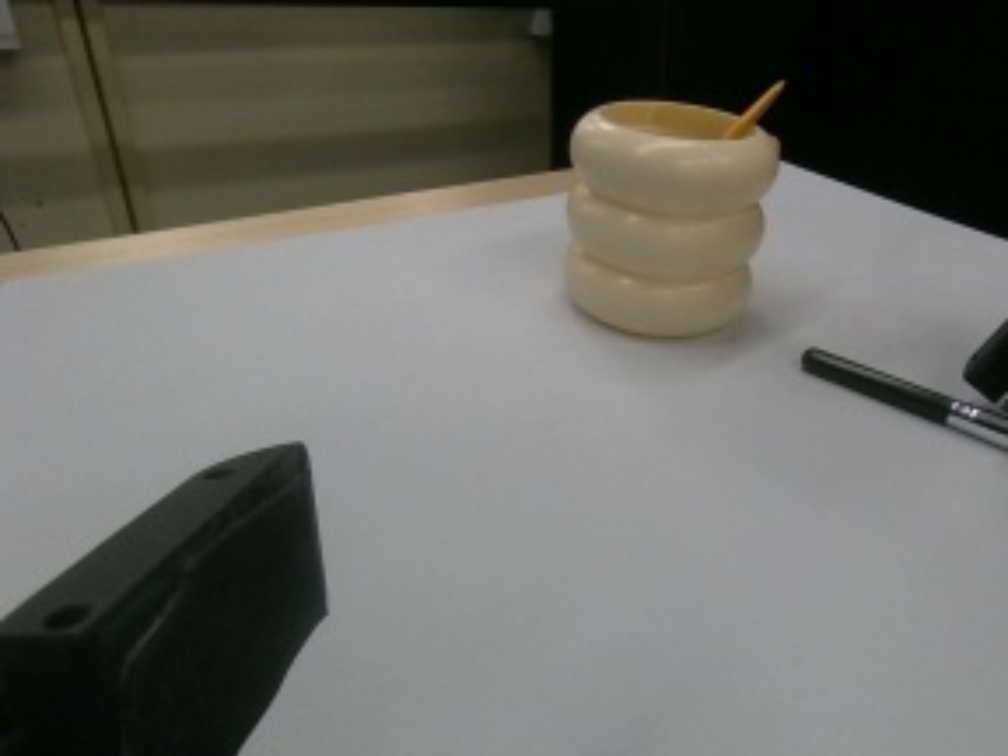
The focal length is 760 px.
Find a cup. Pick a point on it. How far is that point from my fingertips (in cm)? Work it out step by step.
Where the fingertips would meet: pixel (666, 471), depth ≈ 11.4 cm
Cup: pixel (666, 222), depth ≈ 35.6 cm
Ahead = object depth − fingertip depth = 35.6 − 11.4 = 24.2 cm
Right of the fingertips ≈ 2.1 cm
Down from the fingertips ≈ -10.0 cm
Total distance = √(ahead² + right² + down²) = √(24.2² + 2.1² + (-10.0)²) = 26.3 cm
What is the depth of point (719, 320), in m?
0.390
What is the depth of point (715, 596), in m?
0.245
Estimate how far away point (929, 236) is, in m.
0.567
